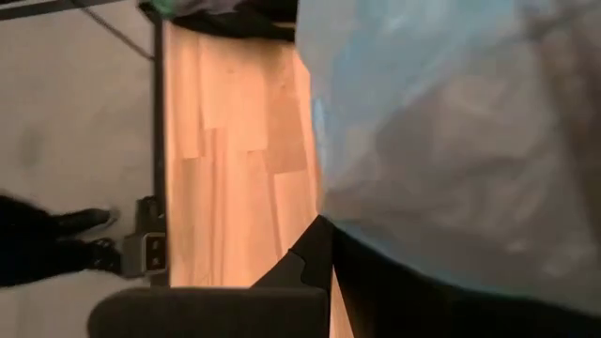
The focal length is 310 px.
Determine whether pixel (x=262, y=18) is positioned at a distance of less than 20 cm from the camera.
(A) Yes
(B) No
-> (B)
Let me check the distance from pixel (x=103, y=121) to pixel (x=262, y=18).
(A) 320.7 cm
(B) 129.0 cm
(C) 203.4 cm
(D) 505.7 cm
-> (B)
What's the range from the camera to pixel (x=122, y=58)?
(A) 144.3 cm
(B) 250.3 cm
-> (A)
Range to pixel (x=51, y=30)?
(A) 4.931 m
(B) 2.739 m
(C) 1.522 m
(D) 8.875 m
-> (C)
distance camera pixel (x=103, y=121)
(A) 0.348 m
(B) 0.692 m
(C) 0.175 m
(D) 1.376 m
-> (D)
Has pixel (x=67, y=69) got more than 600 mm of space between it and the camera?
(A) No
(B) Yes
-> (B)
